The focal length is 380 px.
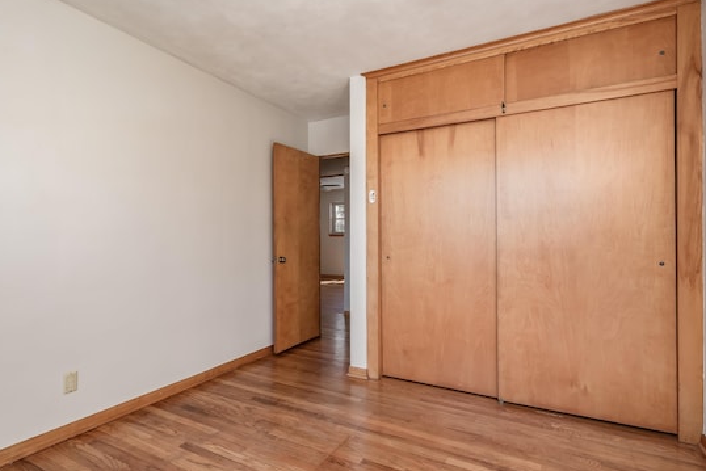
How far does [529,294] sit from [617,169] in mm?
920

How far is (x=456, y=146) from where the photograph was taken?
2.88 metres

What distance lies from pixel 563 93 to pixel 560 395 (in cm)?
194

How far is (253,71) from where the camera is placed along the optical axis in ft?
10.0

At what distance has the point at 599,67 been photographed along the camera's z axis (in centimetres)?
246

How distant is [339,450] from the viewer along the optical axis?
205 cm

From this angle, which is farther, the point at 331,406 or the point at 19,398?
the point at 331,406

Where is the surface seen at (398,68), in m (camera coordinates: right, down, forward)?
(0.34, -1.30, 3.02)

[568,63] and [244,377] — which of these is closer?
[568,63]

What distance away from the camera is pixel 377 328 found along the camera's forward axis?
310 centimetres

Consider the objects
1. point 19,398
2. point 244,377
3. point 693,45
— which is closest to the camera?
point 19,398

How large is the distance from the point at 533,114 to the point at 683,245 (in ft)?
3.74

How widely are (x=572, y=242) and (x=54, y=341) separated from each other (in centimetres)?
317

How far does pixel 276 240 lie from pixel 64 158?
1913 mm

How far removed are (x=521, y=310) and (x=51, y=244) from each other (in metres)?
2.94

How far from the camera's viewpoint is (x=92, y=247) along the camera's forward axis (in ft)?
7.33

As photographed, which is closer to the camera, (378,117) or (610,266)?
(610,266)

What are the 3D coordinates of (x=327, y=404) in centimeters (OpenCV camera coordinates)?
(-19, 118, 263)

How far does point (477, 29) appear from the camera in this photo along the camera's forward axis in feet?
8.29

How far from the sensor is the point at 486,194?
9.19 feet

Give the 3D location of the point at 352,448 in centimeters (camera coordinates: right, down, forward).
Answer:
(-1, 118, 208)

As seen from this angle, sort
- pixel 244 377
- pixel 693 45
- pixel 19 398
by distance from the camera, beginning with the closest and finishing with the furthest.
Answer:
pixel 19 398
pixel 693 45
pixel 244 377

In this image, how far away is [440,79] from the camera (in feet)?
9.55
